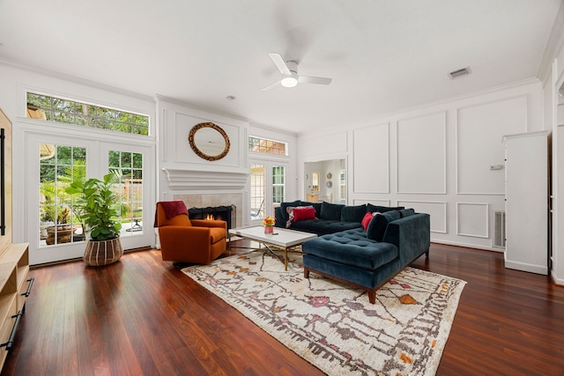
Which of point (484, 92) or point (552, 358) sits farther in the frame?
point (484, 92)

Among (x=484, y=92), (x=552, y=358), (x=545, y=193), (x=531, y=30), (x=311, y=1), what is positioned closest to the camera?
(x=552, y=358)

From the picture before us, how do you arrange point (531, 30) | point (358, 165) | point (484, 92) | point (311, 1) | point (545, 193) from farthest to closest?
point (358, 165)
point (484, 92)
point (545, 193)
point (531, 30)
point (311, 1)

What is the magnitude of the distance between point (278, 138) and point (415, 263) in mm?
4634

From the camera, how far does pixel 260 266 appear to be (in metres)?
3.32

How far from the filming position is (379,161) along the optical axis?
5.44m

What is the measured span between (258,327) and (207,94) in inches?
150

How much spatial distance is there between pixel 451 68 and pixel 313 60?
1969 millimetres

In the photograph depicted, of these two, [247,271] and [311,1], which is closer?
[311,1]

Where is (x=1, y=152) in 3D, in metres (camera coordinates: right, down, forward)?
(-2.38, -0.30, 2.01)

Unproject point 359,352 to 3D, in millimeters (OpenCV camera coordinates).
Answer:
(532, 1124, 1615)

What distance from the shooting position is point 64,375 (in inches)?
57.0

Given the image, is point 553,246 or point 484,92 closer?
point 553,246

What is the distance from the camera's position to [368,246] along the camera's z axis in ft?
8.28

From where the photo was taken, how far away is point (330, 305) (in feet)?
7.30

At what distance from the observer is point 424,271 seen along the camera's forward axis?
122 inches

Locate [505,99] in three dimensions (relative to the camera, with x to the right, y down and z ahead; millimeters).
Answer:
(3682, -1453, 3902)

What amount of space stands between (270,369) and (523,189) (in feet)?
12.5

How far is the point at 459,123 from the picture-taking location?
4340 mm

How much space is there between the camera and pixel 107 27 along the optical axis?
243 cm

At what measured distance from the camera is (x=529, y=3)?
2.11 m

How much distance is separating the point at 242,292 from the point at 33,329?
5.59 ft

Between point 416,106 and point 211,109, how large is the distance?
4.19 meters
